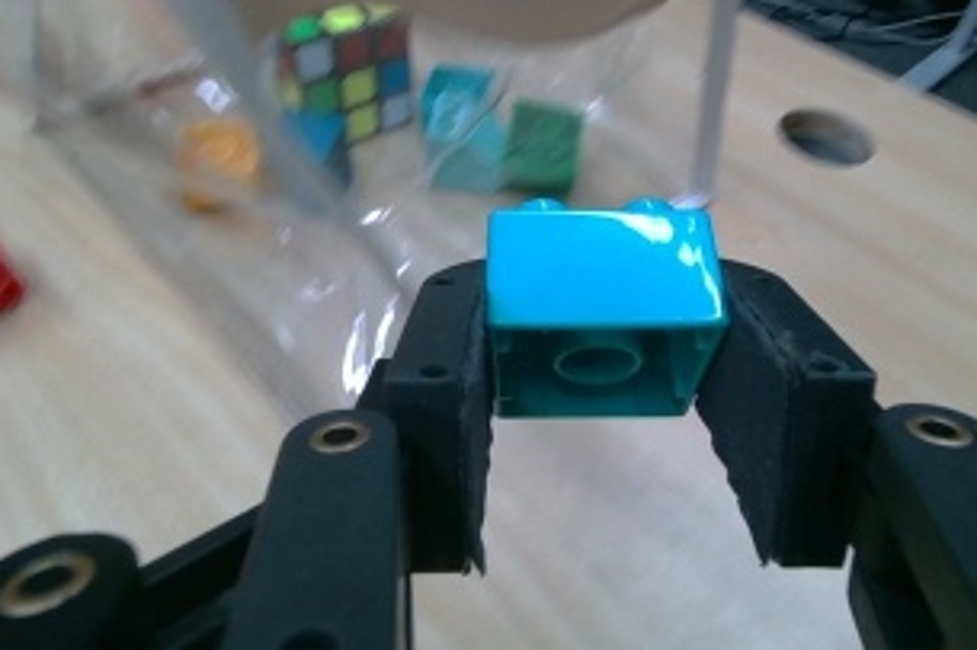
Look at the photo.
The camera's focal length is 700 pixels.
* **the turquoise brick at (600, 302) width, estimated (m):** 0.03
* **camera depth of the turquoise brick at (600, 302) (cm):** 8
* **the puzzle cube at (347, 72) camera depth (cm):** 30
